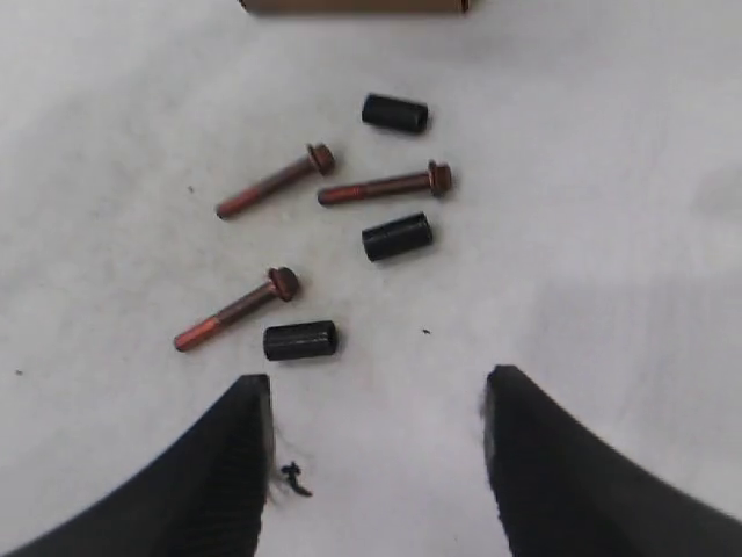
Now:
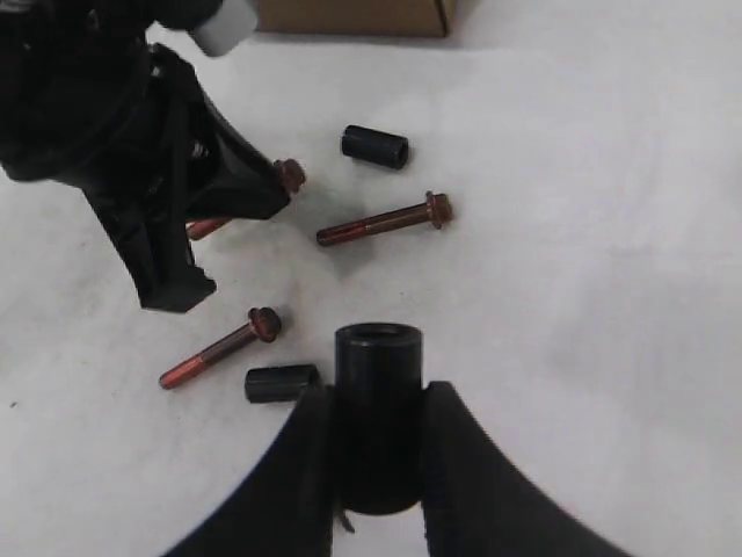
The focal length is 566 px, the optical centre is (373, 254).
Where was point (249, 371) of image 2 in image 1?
[268, 329]
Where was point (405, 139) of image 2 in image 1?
[424, 107]
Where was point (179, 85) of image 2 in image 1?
moved
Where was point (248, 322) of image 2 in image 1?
[267, 281]
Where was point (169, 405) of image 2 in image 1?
[182, 368]
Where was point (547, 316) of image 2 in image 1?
[567, 274]
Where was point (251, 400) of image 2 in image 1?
[268, 358]
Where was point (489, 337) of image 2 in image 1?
[509, 295]
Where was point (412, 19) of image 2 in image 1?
out of view
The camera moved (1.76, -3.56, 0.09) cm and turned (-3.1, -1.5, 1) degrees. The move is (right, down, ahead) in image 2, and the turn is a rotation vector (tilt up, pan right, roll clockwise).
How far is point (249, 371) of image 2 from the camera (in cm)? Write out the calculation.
Match in image 1: (268, 329)
Lens distortion: small
With the camera's turn undone = (268, 329) rotated by (3.1, 1.5, -1) degrees = (285, 299)
Disparity in y = 299 − 371 = -72 px
Pixels from centre = 299 − 254 = 45 px
Depth = (focal length × move down − pixels from centre × move ahead) ÷ disparity = (566 × (-3.56) − 45 × 0.09) ÷ (-72) = (-2014.96 − 4.05) ÷ (-72) = -2019.01 ÷ (-72) = 28.0 cm
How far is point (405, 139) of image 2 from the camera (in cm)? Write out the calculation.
Match in image 1: (424, 107)
Lens distortion: small
With the camera's turn undone = (424, 107) rotated by (3.1, 1.5, -1) degrees = (437, 72)
Disparity in y = 72 − 139 = -67 px
Pixels from centre = 72 − 254 = -182 px
Depth = (focal length × move down − pixels from centre × move ahead) ÷ disparity = (566 × (-3.56) − (-182) × 0.09) ÷ (-67) = (-2014.96 − (-16.38)) ÷ (-67) = -1998.58 ÷ (-67) = 29.8 cm
